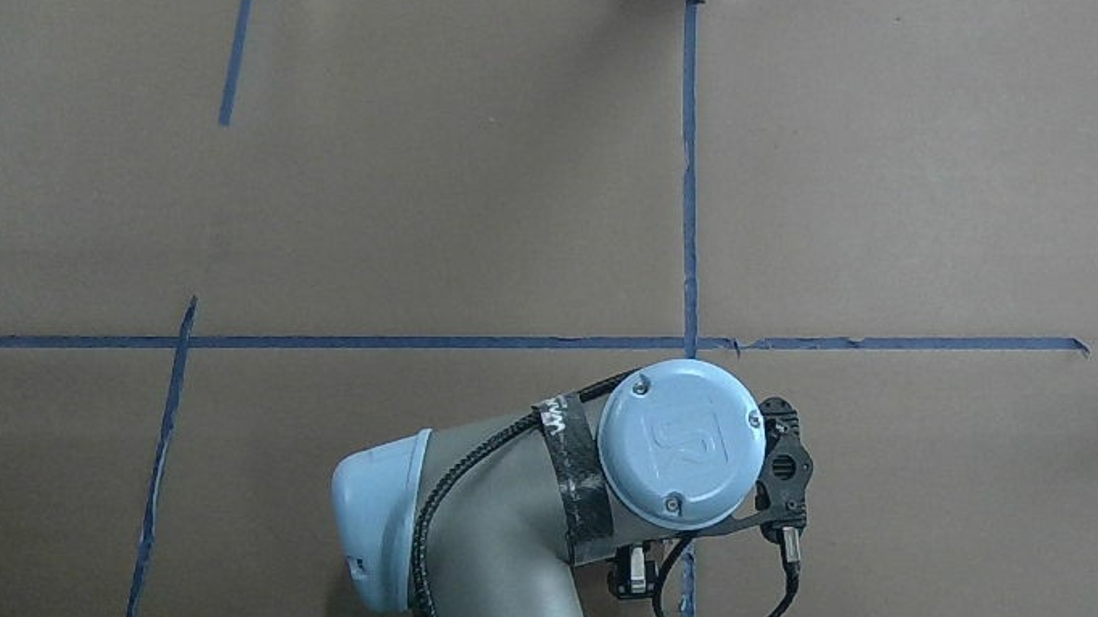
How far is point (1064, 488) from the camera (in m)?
0.858
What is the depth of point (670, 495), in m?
0.497
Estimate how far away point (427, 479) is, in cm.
49.3
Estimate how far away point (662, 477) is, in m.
0.496
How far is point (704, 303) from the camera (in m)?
0.908
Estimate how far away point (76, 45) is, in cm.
99.1
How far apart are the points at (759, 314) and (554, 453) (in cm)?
43.0
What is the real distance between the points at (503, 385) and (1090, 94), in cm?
57.0
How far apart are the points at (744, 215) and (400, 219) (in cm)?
28.6
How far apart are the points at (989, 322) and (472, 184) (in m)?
0.443
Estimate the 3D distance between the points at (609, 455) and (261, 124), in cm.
64.9
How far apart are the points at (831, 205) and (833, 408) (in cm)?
18.3
